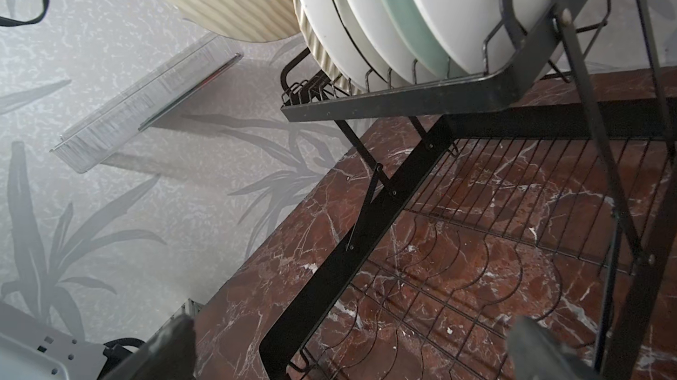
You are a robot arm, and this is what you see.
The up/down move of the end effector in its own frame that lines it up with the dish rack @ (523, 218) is 14 cm down.
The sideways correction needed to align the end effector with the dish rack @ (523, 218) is 20 cm to the right.
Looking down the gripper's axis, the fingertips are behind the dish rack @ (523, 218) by 23 cm.
